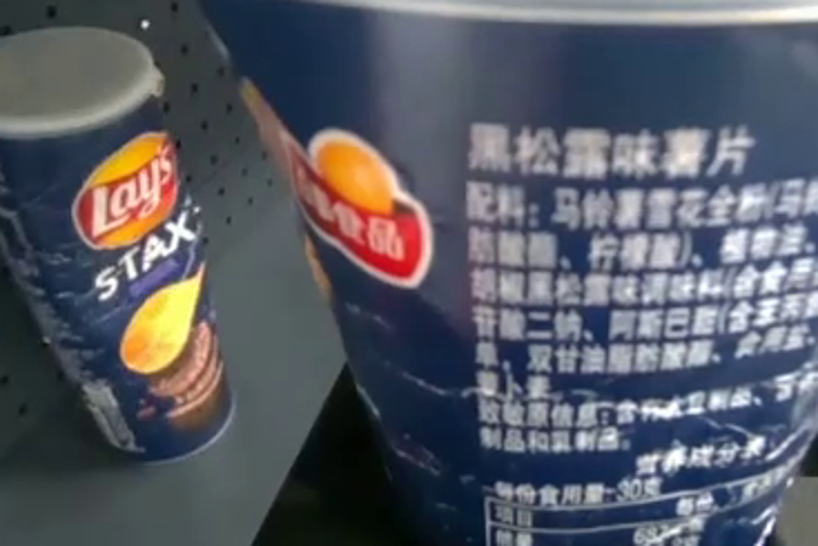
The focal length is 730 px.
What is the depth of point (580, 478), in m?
0.057
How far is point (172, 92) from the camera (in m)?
0.425
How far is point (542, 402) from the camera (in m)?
0.052
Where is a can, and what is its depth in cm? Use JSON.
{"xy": [47, 94], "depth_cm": 25.3}
